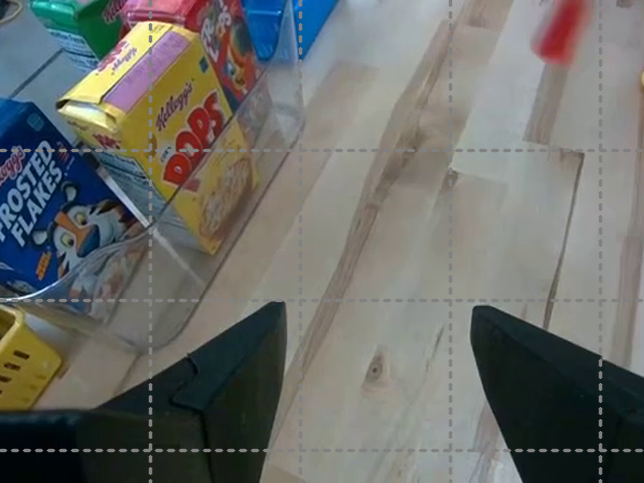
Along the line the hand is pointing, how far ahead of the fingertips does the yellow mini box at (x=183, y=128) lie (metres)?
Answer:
0.147 m
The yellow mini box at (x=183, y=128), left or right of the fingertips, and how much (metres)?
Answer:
0.097 m left
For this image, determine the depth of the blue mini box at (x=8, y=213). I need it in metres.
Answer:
0.209 m
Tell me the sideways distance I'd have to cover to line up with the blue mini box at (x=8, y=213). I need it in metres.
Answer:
0.172 m left
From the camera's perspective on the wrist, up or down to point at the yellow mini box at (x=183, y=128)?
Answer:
up
